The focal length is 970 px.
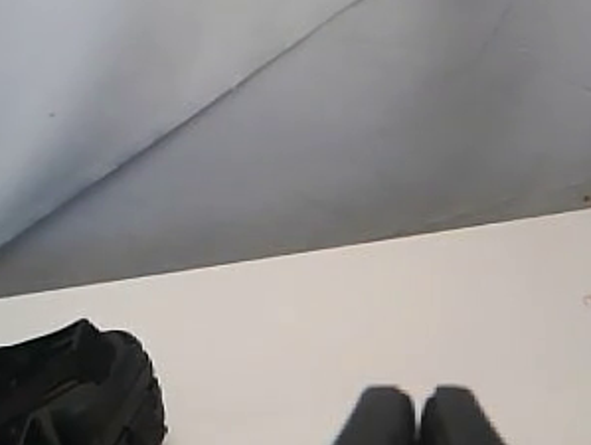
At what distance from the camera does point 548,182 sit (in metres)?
0.960

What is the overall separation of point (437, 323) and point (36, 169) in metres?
0.568

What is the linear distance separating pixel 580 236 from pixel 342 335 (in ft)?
0.588

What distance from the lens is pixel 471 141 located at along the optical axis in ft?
3.128

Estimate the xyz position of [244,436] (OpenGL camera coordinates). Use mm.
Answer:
(-27, -114, -526)

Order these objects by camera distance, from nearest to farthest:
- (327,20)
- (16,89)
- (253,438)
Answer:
(253,438) → (327,20) → (16,89)

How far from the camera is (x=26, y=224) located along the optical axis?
1050mm

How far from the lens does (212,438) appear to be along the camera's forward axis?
0.531 metres

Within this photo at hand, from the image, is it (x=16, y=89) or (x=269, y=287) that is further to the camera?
(x=16, y=89)

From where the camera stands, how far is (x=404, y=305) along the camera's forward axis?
61.5 centimetres

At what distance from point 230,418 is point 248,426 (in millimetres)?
17

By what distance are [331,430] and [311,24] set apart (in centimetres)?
50.9

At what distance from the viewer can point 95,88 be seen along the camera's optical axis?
3.209 ft

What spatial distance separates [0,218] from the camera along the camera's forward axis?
1049mm

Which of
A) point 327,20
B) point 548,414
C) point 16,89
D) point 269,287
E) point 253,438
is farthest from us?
point 16,89

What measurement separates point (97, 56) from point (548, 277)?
0.538 m

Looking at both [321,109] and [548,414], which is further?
[321,109]

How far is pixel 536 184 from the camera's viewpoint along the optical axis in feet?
3.157

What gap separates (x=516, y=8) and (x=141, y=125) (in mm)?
383

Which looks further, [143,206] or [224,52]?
[143,206]

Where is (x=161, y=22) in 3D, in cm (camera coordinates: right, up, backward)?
(-12.5, 18.8, -94.3)

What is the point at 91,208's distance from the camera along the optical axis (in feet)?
3.401

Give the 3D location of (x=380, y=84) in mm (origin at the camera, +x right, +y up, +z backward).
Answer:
(82, 134, -941)
